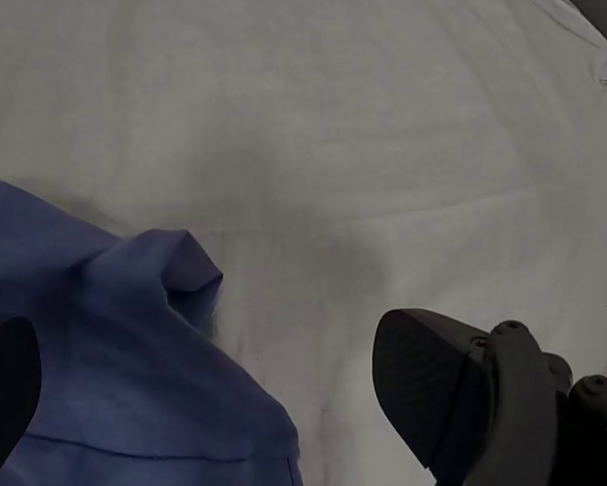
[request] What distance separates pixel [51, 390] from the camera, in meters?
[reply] 0.118 m
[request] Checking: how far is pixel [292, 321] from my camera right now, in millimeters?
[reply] 167 mm
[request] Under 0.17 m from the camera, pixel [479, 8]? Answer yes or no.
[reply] no
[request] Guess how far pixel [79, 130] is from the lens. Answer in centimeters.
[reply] 16.9 cm
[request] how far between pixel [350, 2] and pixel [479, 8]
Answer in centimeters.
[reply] 18.9 cm
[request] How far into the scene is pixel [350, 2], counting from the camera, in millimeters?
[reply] 283 mm
